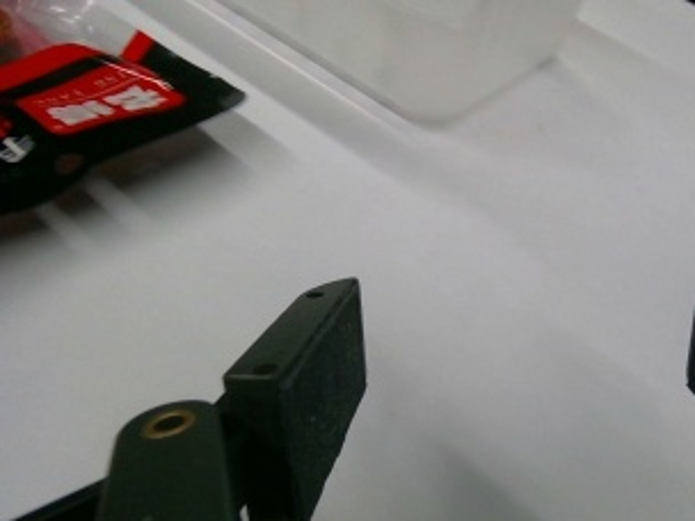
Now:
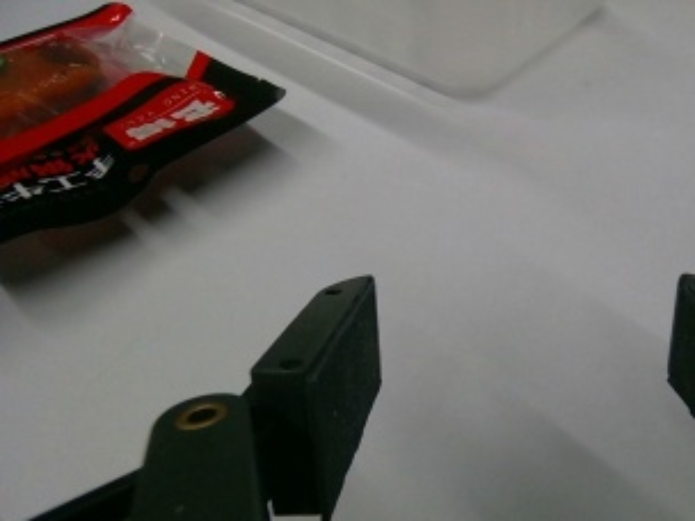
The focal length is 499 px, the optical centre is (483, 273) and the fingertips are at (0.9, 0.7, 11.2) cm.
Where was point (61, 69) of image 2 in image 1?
out of view
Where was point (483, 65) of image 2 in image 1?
[444, 94]
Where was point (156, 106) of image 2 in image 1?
[86, 86]
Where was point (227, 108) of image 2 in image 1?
[175, 102]
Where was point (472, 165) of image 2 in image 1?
[431, 193]
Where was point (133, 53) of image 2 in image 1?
[52, 16]
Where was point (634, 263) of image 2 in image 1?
[594, 297]
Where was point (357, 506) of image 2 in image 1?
out of view
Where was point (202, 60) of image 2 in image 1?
[143, 41]
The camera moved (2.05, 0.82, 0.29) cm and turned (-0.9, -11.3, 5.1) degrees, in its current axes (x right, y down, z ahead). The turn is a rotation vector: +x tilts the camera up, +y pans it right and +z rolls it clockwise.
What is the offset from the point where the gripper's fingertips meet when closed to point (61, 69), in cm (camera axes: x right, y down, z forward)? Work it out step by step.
Same point in image 1: out of view, so can't triangulate
Depth by eye ≈ 19.5 cm
Right of the camera ≈ -16.7 cm
Down from the camera ≈ -8.1 cm
From the fingertips = (right, down, depth) − fingertips = (-16.7, -8.1, 19.5) − (0.9, 0.7, 11.2) = (-17.6, -8.8, 8.3) cm
Is that point where the fingertips would close? no
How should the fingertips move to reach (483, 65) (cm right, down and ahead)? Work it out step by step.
Same point in image 1: (444, 94)
Lens distortion: small
With the camera's turn undone = (444, 94) rotated by (0.9, 11.3, -5.1) degrees = (526, 85)
Parallax in x = 526 − 483 = 43 px
Pixels from centre = 526 − 483 = 43 px
Depth = (focal length × move right − pixels from centre × move ahead) ÷ parallax = (499 × 2.05 − 43 × 0.29) ÷ 43 = (1022.95 − 12.47) ÷ 43 = 1010.48 ÷ 43 = 23.5 cm
Right of the camera = (x − centre x) × depth ÷ focal length = (483 − 483) × 23.5 ÷ 499 = 0.0 cm
Down from the camera = (y − centre y) × depth ÷ focal length = (65 − 273) × 23.5 ÷ 499 = -9.8 cm
From the fingertips = (right, down, depth) − fingertips = (0.0, -9.8, 23.5) − (0.9, 0.7, 11.2) = (-0.9, -10.5, 12.3) cm
Is that point where the fingertips would close? no
